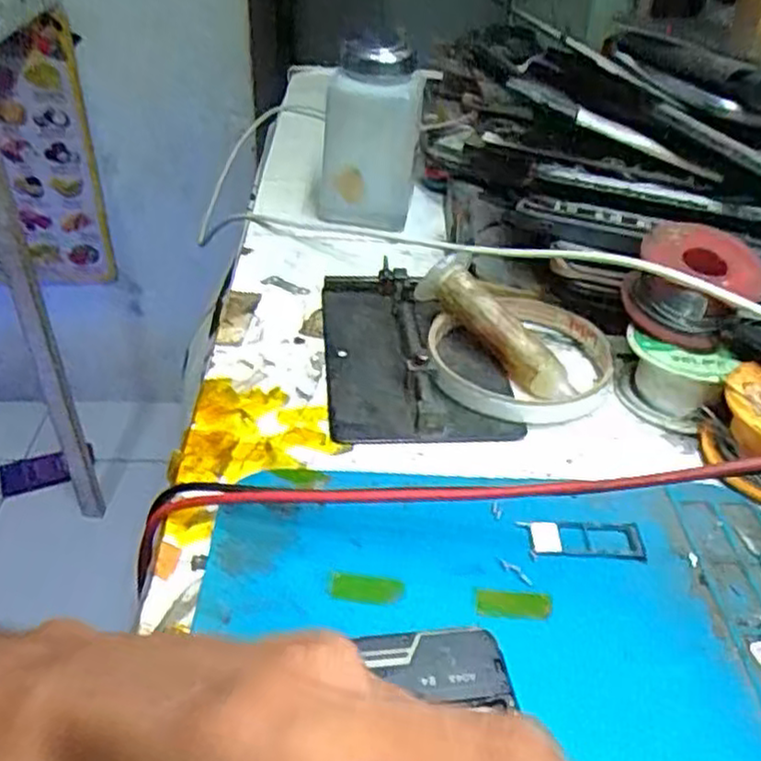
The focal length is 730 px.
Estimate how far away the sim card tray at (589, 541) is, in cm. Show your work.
Endpoints: (528, 536), (643, 543)
Real size ≈ 4.0 cm
Size in the image = √((643 - 528)² + (543 - 536)²) = 115 px
Distance = focal length × real size / size in the image = 730 × 4.0 / 115 = 25.4 cm
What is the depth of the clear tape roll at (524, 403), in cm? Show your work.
Endpoints: (427, 338), (611, 383)
Real size ≈ 8.5 cm
Size in the image = √((611 - 427)² + (383 - 338)²) = 189 px
Distance = focal length × real size / size in the image = 730 × 8.5 / 189 = 32.8 cm
